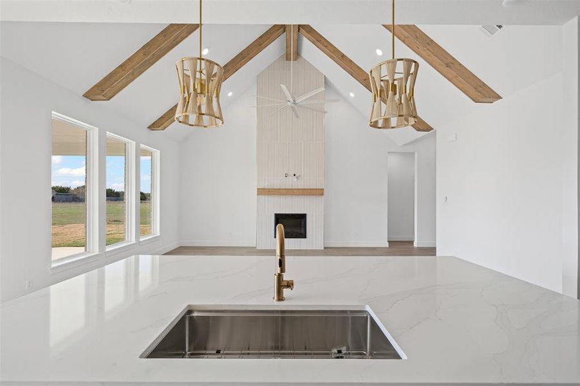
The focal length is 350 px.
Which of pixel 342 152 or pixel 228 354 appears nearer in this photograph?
pixel 228 354

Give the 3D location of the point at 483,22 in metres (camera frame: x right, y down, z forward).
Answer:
(1.41, -1.25, 2.54)

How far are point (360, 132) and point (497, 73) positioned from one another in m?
4.02

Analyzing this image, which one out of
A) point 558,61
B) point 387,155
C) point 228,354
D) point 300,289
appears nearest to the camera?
point 228,354

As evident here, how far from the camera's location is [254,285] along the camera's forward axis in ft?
4.79

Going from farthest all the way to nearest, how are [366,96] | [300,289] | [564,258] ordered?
[366,96] > [564,258] > [300,289]

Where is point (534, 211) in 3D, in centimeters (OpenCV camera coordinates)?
(263, 20, 375)

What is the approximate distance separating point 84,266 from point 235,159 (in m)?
4.24

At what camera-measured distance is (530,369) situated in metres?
0.78

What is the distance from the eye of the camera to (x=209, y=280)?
5.06ft

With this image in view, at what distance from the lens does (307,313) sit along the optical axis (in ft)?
3.96

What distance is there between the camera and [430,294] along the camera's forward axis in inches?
52.7

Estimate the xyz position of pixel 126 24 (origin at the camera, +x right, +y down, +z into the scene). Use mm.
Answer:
(-1728, -1786, 3688)

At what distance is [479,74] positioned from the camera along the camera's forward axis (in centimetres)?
421

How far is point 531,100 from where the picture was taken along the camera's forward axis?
383 cm

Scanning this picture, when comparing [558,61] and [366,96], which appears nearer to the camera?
[558,61]

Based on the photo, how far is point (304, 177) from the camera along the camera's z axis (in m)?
7.38

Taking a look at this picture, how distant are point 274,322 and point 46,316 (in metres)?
0.72

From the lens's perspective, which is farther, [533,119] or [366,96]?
[366,96]

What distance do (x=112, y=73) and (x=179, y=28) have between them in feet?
3.16

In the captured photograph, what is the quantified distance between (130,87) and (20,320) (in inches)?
170

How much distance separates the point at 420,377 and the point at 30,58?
4027 mm

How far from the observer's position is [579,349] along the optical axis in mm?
870
